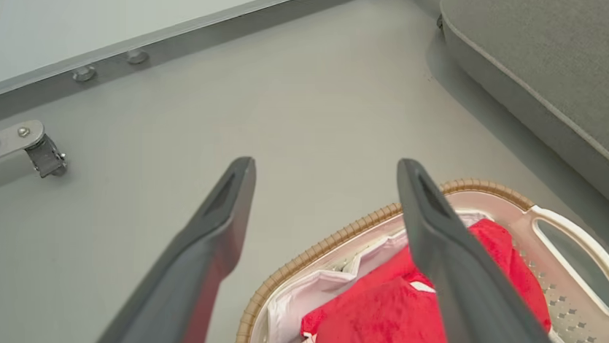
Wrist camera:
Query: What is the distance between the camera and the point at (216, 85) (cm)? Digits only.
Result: 61.5
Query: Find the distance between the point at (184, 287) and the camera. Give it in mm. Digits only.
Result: 70
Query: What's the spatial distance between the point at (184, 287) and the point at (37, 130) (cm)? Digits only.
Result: 53.4
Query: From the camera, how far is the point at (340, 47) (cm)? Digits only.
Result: 65.9
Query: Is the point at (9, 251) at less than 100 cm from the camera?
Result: yes
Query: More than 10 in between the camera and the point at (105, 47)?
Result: yes
